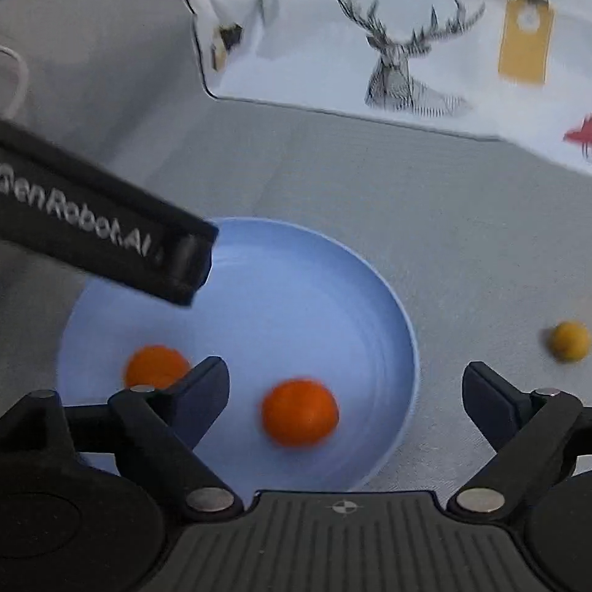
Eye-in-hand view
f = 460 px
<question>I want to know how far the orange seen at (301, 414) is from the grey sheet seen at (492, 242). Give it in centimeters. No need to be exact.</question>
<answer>Around 21cm, point to point.</answer>
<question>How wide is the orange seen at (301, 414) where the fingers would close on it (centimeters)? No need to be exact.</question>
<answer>About 4cm, judging by the image.</answer>
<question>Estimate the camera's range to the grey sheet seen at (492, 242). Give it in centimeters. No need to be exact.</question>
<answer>35cm or so.</answer>
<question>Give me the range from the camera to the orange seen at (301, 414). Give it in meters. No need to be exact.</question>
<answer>0.21m.</answer>
